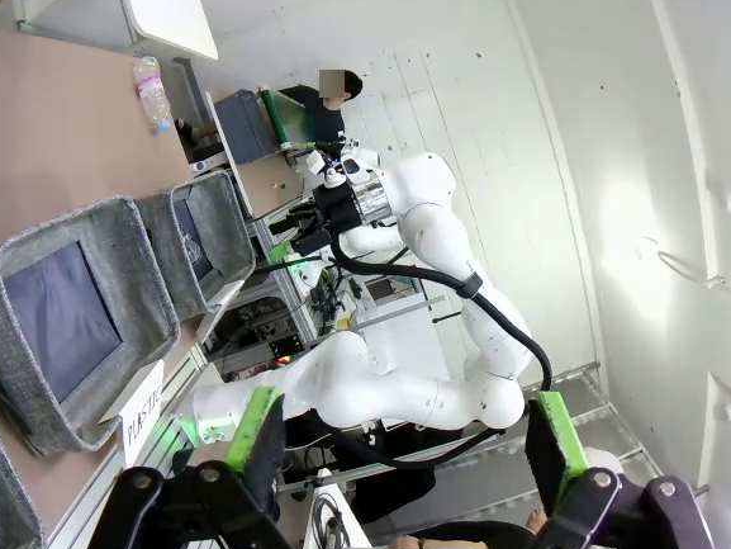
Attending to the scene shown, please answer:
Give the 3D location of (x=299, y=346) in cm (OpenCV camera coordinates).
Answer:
(-30.7, 33.5, 210.7)

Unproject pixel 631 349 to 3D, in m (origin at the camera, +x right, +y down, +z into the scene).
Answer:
(2.100, 0.581, 3.183)

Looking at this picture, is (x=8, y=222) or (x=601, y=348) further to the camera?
(x=601, y=348)

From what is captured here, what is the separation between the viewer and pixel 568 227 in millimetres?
3730

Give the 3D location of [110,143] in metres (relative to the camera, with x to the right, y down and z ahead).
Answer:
(-0.443, -0.229, 0.694)

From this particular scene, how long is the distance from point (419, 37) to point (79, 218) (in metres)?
3.465

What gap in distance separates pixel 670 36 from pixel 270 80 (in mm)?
2937

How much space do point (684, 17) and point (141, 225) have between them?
2074 millimetres

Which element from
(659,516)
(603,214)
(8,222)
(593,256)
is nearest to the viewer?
(659,516)

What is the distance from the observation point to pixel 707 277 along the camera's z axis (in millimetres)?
1841

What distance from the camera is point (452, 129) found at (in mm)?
3548

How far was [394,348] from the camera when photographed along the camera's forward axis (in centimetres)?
210.2

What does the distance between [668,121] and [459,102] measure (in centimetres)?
192.2

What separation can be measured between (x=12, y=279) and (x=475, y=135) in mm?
3582

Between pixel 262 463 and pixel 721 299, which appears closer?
pixel 262 463

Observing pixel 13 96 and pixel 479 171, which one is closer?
pixel 13 96

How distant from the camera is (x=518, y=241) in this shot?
3.789 m

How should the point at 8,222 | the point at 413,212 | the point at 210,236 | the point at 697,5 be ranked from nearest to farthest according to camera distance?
the point at 8,222 < the point at 413,212 < the point at 210,236 < the point at 697,5

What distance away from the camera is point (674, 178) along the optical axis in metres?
1.947

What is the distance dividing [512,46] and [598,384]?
318.0cm

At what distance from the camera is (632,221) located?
103.10 inches

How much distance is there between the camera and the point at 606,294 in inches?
136.62

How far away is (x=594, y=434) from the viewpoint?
3364 mm
